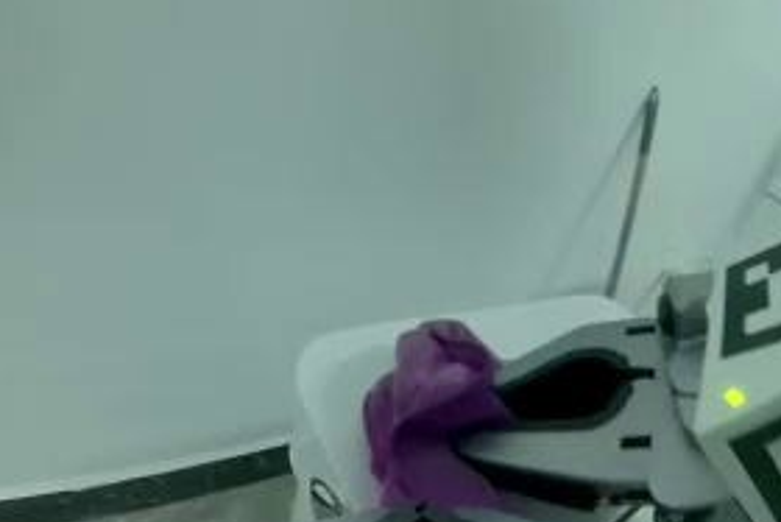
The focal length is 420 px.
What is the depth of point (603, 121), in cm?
69.8
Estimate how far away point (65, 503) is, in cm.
52.0
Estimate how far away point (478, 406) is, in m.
0.193
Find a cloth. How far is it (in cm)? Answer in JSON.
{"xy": [428, 408], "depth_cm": 18.8}
